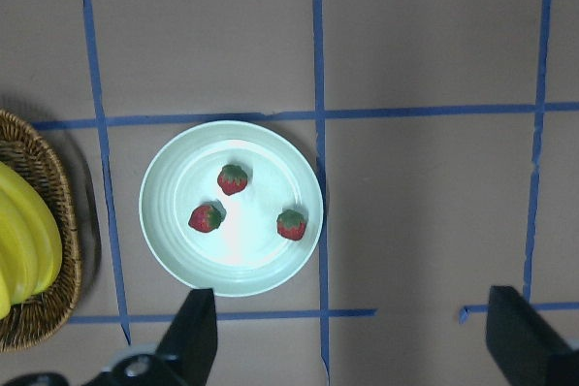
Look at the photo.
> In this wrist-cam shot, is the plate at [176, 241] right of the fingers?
no
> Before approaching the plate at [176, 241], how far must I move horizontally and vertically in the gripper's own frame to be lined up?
Left: 17.9 cm / down: 9.0 cm.
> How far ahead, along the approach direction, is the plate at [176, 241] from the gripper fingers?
About 33.7 cm.
